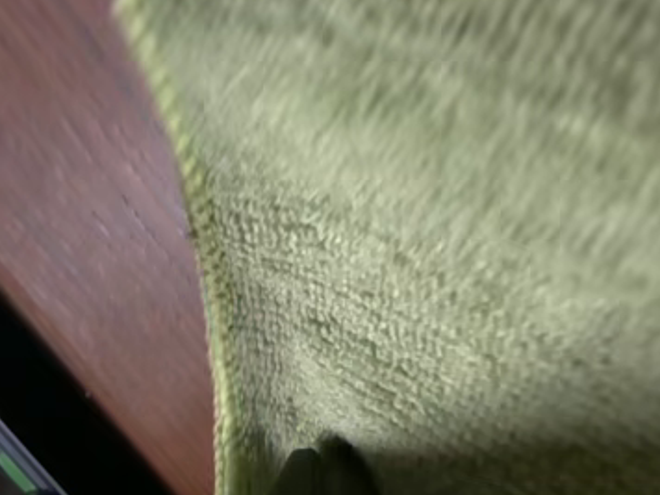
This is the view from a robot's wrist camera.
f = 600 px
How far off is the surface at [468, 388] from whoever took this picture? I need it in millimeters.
68 mm or so.
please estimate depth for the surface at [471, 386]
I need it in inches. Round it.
Looks like 3 in.
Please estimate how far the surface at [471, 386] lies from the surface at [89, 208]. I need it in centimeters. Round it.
Roughly 7 cm in a straight line.
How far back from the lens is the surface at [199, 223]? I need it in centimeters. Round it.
Roughly 8 cm from the viewpoint.
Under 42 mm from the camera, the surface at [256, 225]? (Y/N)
N.
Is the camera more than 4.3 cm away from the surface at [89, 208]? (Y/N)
Y.
